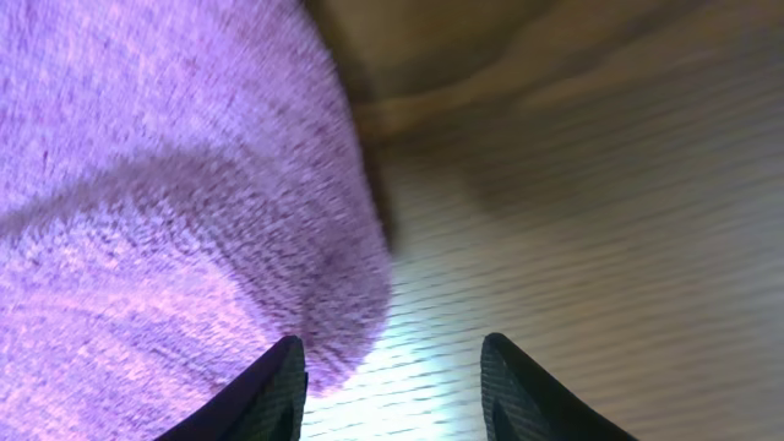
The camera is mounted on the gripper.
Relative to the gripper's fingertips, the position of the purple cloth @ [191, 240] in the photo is higher.
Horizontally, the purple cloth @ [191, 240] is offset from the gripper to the left.
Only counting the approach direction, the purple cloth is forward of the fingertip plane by 0.03m.
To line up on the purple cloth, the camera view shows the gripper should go up.
